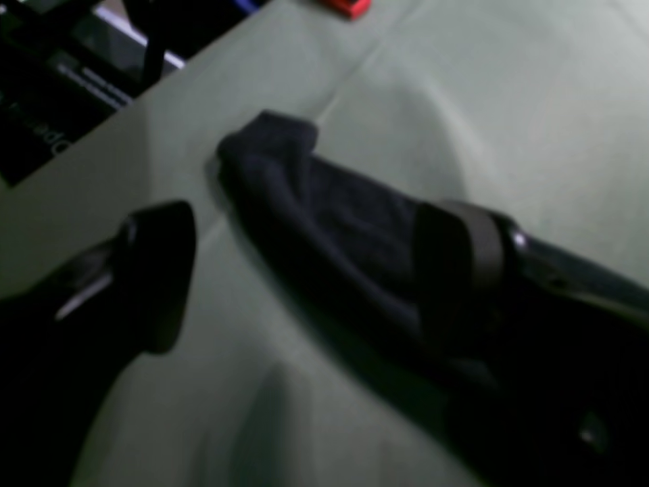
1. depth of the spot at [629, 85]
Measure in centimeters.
about 28.9 cm
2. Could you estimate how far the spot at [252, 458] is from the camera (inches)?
about 6.0 in
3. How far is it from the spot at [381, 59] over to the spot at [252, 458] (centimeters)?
about 26.5 cm
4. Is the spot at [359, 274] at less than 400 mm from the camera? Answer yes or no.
yes
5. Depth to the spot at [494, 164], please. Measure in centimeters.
about 23.8 cm
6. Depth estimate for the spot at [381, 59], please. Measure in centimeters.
about 27.2 cm
